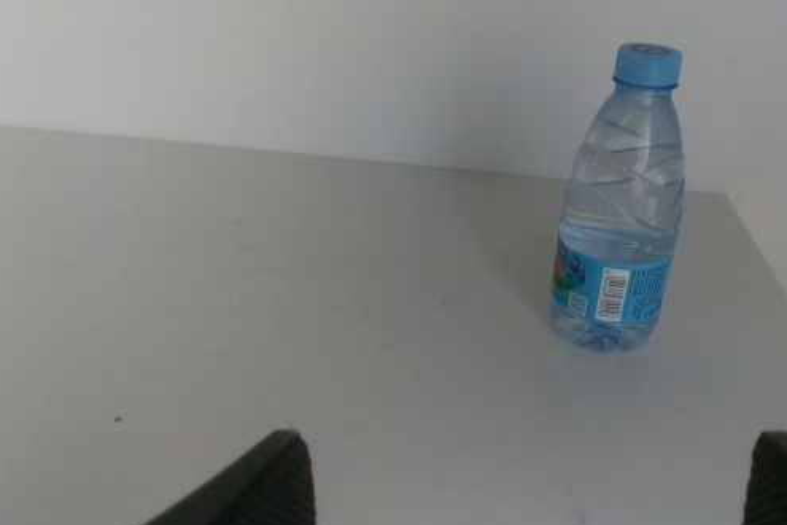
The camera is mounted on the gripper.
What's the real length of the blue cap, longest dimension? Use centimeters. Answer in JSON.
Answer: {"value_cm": 3.1}
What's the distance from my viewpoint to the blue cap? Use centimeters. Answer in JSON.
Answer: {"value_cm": 34.5}
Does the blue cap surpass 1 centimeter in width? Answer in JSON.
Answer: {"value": true}
